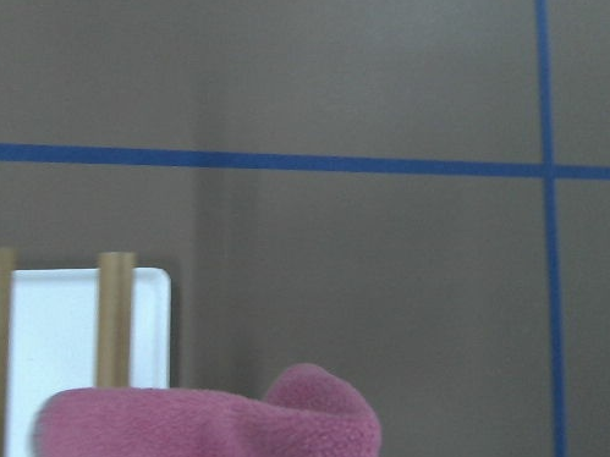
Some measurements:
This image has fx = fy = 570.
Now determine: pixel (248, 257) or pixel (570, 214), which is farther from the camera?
Pixel (570, 214).

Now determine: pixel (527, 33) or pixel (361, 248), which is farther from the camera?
Pixel (527, 33).

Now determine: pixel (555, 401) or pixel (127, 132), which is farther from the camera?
Pixel (555, 401).

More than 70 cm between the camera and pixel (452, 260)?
Nope.

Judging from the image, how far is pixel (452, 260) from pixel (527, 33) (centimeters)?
18.4 cm.

